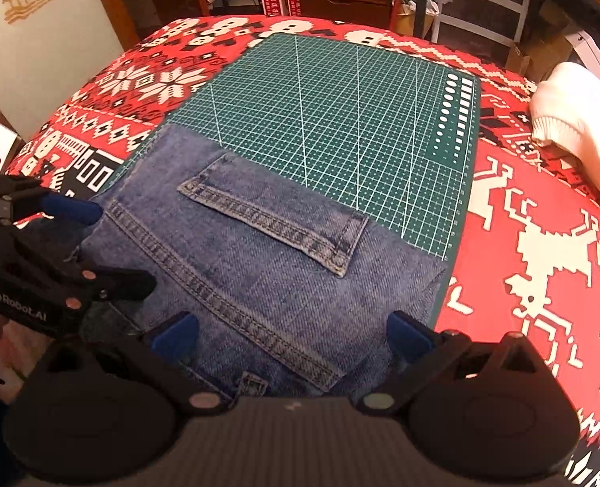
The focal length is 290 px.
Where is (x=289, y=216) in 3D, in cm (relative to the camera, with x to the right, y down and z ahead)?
(-0.6, -1.5, 16.7)

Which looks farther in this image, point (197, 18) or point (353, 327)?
point (197, 18)

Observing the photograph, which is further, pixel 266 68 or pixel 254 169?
pixel 266 68

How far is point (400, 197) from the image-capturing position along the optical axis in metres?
0.204

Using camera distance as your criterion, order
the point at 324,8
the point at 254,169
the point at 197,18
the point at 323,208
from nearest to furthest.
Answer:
the point at 323,208 < the point at 254,169 < the point at 197,18 < the point at 324,8

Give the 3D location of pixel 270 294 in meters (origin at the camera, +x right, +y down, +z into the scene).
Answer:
(-0.015, 0.026, 0.151)

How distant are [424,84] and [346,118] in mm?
119

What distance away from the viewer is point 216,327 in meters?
0.147

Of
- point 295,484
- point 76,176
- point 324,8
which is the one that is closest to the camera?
point 295,484

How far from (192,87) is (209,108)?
0.072 meters

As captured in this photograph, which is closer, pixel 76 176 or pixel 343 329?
pixel 343 329

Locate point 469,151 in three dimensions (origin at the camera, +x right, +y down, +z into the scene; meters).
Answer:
(0.150, -0.080, 0.220)

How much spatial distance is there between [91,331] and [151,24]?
9.807ft

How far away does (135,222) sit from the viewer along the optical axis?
17.8 cm

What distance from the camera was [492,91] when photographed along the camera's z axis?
271mm

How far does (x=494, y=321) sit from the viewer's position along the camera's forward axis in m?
0.155

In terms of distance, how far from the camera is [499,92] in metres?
0.270

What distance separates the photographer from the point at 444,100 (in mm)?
258

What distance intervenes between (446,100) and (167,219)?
0.288 m

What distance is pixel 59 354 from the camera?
0.058 m

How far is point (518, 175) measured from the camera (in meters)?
0.207

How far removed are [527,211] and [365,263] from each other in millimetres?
161

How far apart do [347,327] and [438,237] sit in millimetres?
95
